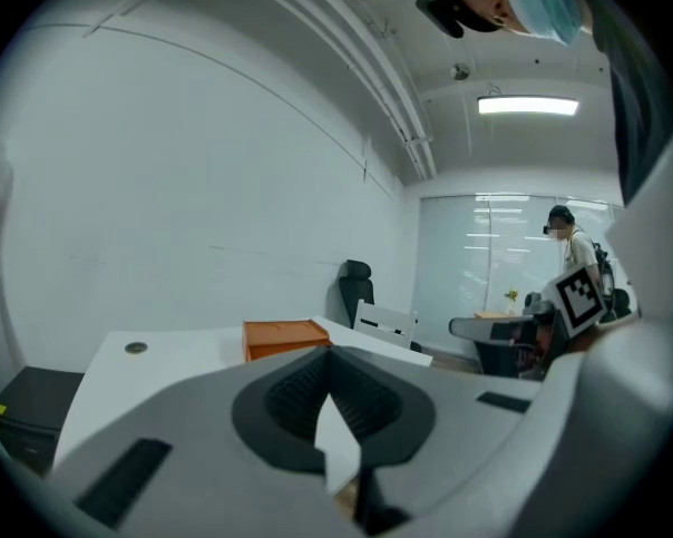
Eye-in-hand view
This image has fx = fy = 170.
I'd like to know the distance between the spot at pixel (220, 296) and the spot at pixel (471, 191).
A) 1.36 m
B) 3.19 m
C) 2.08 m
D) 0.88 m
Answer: B)
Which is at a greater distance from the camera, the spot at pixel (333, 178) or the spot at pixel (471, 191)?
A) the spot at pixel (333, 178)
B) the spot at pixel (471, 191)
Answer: B)
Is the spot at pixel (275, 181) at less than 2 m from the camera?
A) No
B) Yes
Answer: B)
